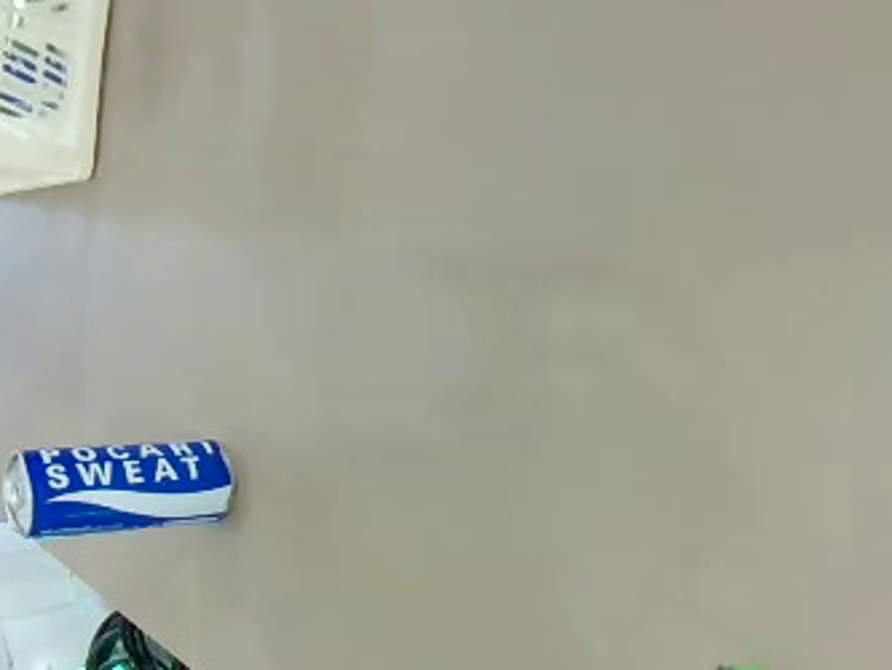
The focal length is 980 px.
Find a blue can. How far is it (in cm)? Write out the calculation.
Position in the image: (119, 489)
Edge pixels: (3, 495), (233, 483)
Span in pixels = √((233 - 3)² + (495 - 483)²) = 230 px
Actual span ≈ 12.8 cm
Depth = focal length · actual span / span in pixels = 980 · 12.8 / 230 = 54.5 cm
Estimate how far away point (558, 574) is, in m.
0.36
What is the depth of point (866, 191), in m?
0.25
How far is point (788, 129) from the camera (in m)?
0.28
